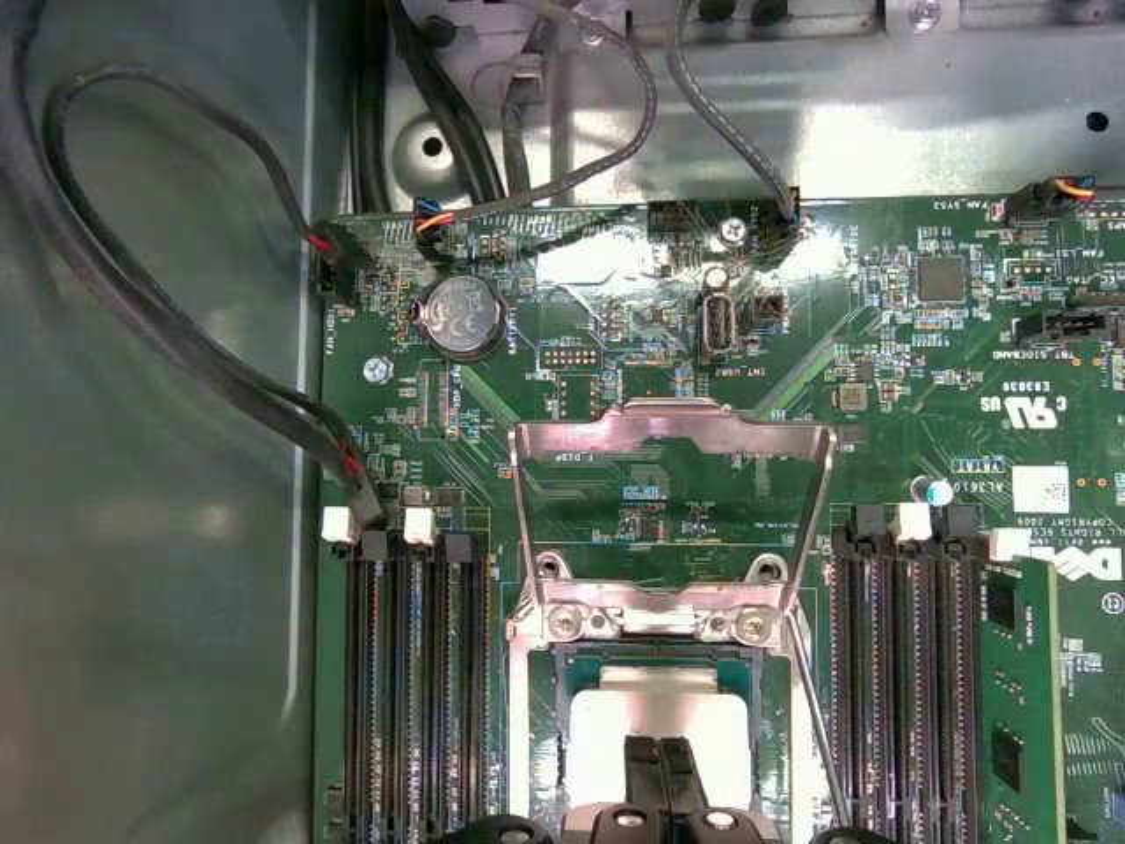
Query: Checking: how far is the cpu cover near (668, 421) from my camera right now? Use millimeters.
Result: 130 millimeters
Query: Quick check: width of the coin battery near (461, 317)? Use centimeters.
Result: 2.2 centimeters
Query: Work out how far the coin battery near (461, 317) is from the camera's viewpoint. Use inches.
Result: 7.1 inches
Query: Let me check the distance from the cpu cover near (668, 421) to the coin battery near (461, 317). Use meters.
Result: 0.074 meters
